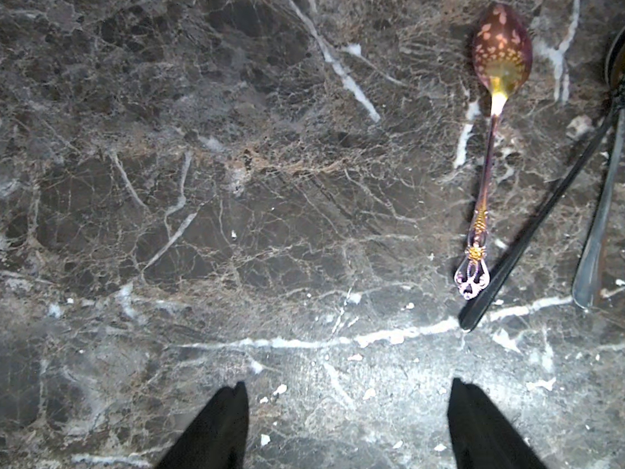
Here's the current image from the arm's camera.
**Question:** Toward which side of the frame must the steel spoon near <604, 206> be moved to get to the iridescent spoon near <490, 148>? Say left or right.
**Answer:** left

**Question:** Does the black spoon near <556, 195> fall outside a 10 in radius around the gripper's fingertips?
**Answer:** No

